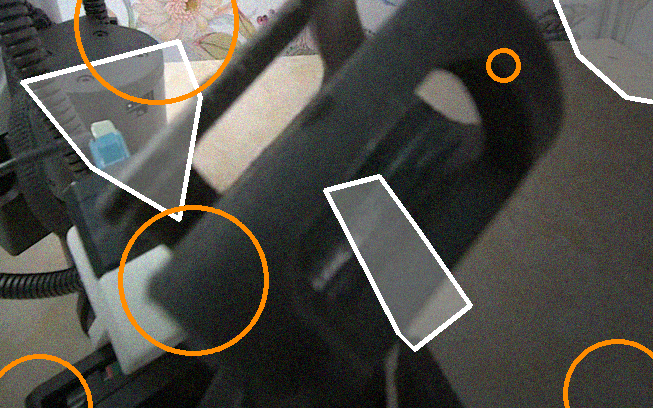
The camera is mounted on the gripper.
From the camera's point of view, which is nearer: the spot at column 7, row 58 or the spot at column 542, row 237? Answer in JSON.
{"estimate": "spot at column 7, row 58"}

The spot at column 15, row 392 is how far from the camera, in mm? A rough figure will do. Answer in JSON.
{"estimate_mm": 267}

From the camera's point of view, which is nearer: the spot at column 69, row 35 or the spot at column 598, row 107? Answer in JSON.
{"estimate": "spot at column 69, row 35"}

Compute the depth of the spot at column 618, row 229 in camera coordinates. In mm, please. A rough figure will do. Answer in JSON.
{"estimate_mm": 335}

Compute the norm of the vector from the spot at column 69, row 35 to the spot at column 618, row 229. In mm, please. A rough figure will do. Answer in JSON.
{"estimate_mm": 369}

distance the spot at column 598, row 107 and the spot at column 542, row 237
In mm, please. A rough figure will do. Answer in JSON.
{"estimate_mm": 222}

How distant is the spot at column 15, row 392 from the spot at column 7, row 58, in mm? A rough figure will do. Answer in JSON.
{"estimate_mm": 199}

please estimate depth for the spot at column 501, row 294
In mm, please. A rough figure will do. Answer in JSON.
{"estimate_mm": 299}

